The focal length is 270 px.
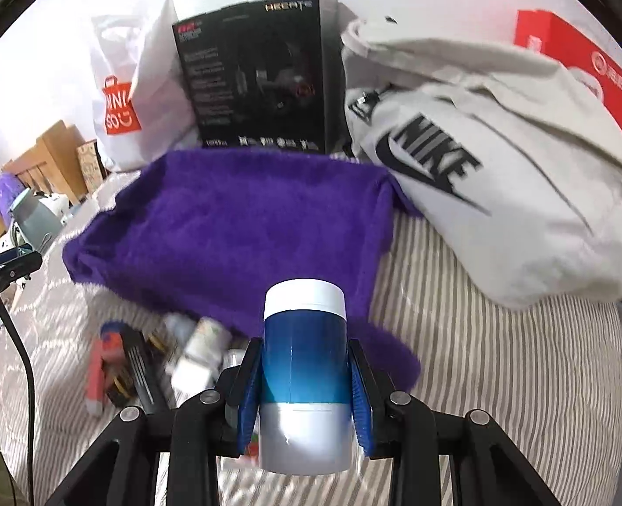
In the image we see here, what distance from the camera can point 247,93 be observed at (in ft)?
1.03

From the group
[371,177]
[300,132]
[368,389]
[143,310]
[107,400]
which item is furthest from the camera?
[300,132]

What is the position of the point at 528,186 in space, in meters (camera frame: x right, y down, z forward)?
(0.152, -0.051, 0.140)

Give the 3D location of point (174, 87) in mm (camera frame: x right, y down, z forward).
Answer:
(-199, -253, 311)

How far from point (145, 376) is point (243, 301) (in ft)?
0.35

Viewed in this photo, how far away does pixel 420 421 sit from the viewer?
2.32 inches

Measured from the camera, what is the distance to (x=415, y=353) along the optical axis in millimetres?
187

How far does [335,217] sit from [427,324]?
0.459 feet

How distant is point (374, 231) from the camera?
22.5cm

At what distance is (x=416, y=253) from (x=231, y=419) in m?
0.23

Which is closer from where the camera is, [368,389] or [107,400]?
[368,389]

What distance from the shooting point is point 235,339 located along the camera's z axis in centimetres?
20.2

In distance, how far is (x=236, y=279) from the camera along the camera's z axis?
23.5cm

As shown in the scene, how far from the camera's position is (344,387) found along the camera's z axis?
3.30 inches

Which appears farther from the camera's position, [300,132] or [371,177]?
[300,132]

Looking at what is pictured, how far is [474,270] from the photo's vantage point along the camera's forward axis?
0.691 feet

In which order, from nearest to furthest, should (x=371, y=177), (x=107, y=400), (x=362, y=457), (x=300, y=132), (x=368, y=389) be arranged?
(x=368, y=389)
(x=362, y=457)
(x=107, y=400)
(x=371, y=177)
(x=300, y=132)

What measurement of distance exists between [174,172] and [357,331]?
1.117 feet

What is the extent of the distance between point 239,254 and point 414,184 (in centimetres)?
18.0

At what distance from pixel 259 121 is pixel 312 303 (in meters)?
0.33

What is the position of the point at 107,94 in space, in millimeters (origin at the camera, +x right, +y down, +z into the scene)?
(-307, -254, 271)

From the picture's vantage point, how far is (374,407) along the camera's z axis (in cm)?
6.6

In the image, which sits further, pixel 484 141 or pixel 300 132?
pixel 300 132
